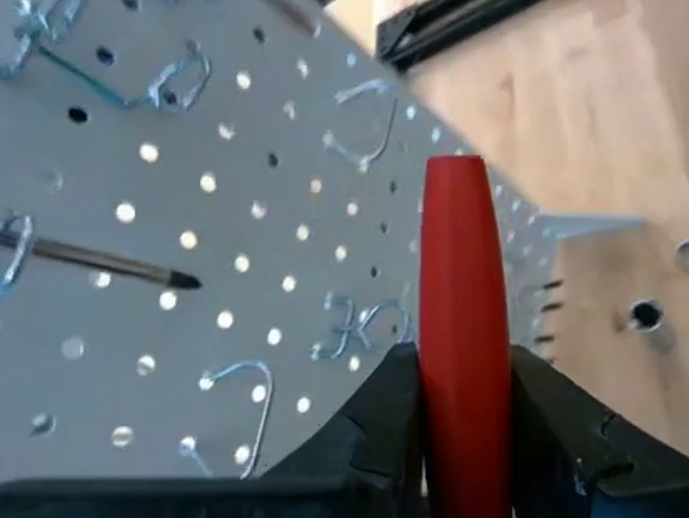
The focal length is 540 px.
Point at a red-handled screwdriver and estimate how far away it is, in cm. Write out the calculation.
Location: (461, 289)
Edges: (419, 364), (509, 363)
Span in the image = sqrt((509 - 419)^2 + (364 - 363)^2) = 90 px
Actual span ≈ 1.4 cm
Depth = focal length * actual span / span in the image = 540 * 1.4 / 90 = 8.4 cm
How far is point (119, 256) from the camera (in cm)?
19.8
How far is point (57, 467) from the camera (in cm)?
18.1
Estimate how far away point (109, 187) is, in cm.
19.7
